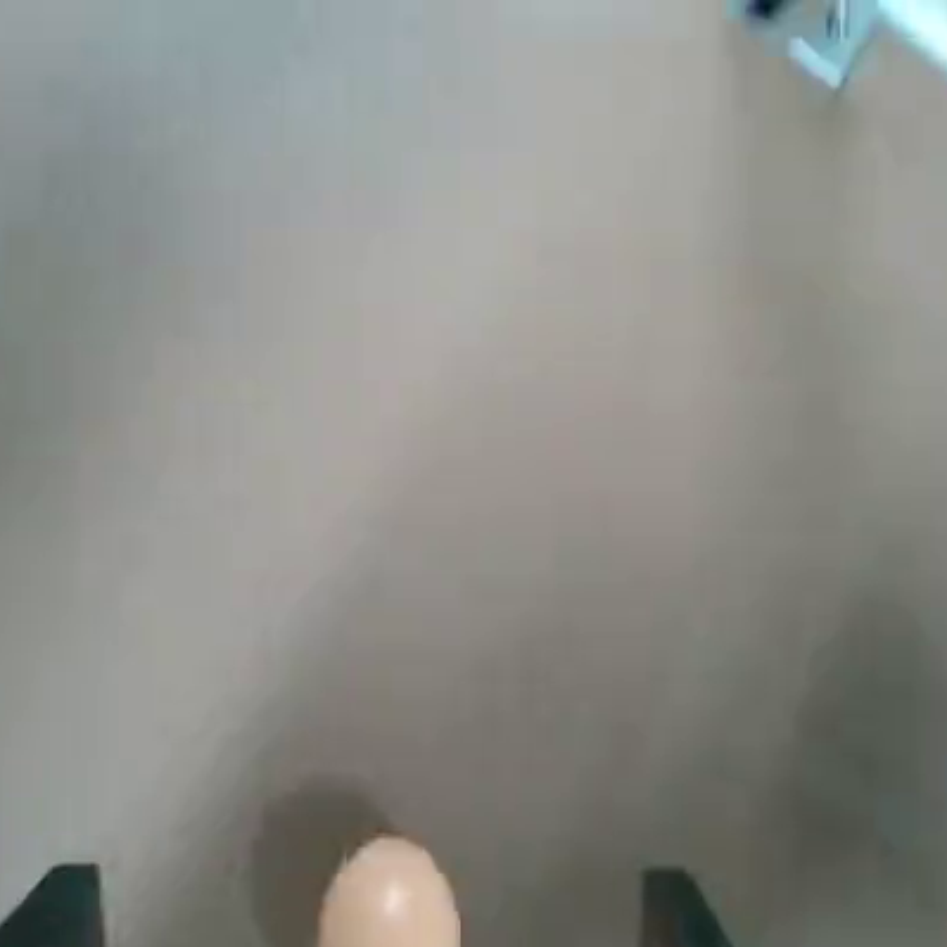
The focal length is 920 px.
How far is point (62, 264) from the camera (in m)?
0.282
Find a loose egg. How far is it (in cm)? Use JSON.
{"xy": [388, 945], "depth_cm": 24.9}
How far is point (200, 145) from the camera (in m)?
0.293
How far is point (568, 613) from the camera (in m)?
0.306
